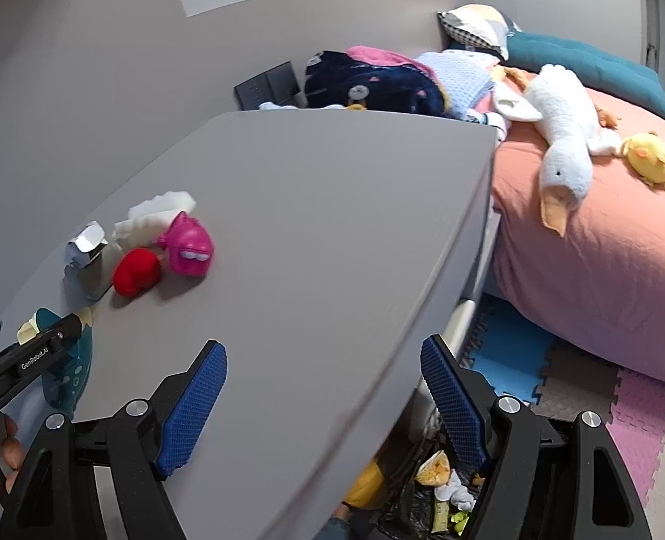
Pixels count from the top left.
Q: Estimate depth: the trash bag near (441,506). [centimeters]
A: It's about 57.2 cm away.
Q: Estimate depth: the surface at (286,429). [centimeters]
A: It's about 14.1 cm away.
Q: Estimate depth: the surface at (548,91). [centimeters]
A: It's about 67.0 cm away.
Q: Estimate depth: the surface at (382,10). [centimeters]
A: It's about 80.5 cm away.
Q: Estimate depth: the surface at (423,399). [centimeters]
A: It's about 44.9 cm away.
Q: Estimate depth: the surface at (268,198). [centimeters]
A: It's about 27.7 cm away.
